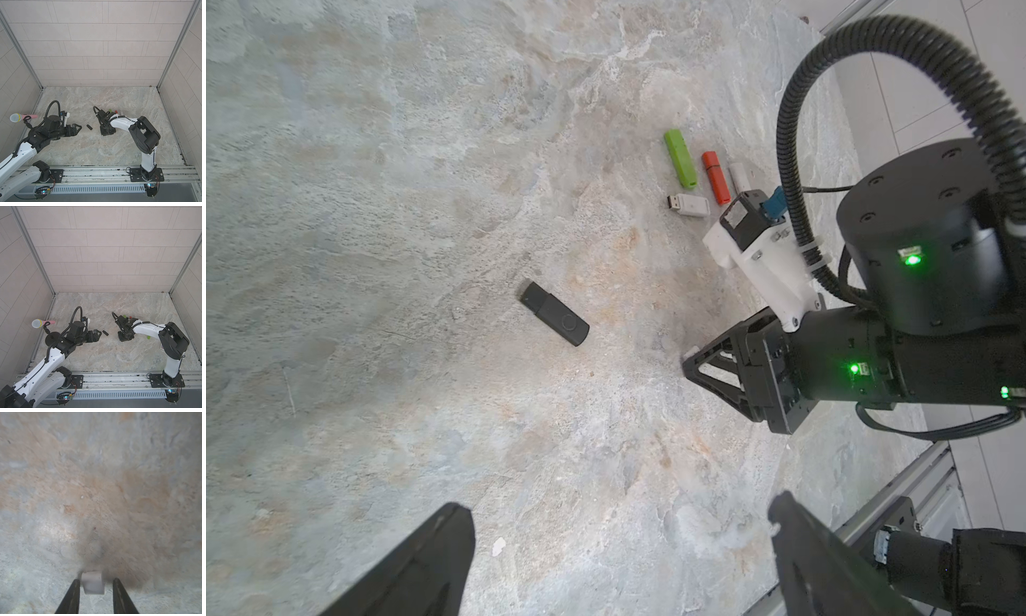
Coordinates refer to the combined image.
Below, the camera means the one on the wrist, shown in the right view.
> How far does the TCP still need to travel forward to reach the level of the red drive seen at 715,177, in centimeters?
approx. 33.9 cm
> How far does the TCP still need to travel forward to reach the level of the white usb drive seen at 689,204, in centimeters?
approx. 29.4 cm
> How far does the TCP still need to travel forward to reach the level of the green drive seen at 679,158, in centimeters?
approx. 31.8 cm
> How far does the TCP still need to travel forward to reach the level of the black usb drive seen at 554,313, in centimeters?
approx. 16.2 cm
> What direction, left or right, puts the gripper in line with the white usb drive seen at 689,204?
right
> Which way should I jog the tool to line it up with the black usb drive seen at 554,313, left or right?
left
